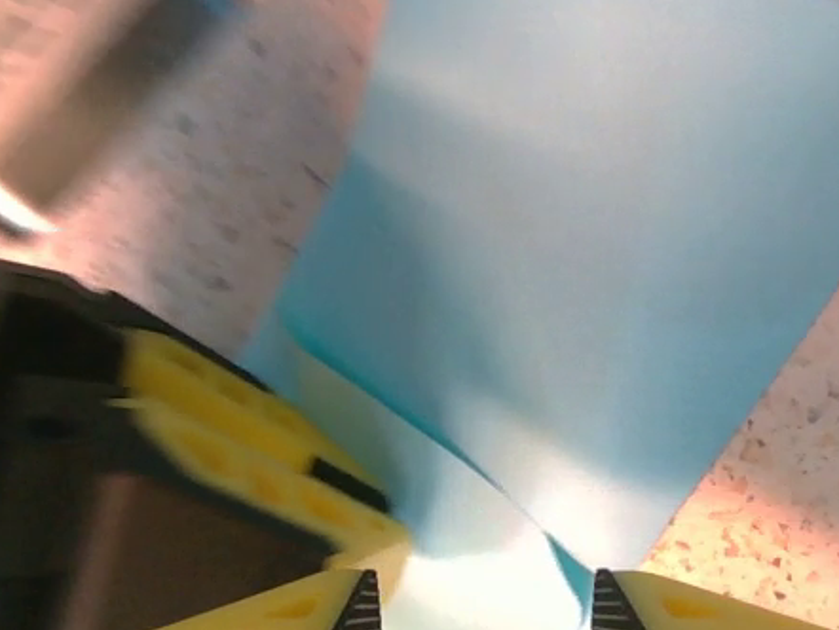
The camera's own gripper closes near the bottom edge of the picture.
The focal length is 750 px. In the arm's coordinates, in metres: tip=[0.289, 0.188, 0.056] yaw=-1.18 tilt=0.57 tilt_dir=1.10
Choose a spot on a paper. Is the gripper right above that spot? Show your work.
Paper: at (625, 247)
Where the gripper would land: (589, 503)
Offset right in the picture ~ 0.008 m
Offset up in the picture ~ 0.048 m
Picture right, in the arm's axes = (cos(yaw), sin(yaw)) = (cos(-1.18), sin(-1.18)) = (0.381, -0.925)
Picture up, in the arm's axes = (-sin(yaw), cos(yaw)) = (0.925, 0.381)
Move = offset right * picture right + offset up * picture up = 0.008 * (0.381, -0.925) + 0.048 * (0.925, 0.381) = (0.047, 0.011) m
New position = tip + move = (0.289, 0.188) + (0.047, 0.011) = (0.336, 0.199) m
Distance to move = sqrt(0.047**2 + 0.011**2) = 0.048 m
Lined up (within 0.02 m)? 0.048 >= 0.02, so no
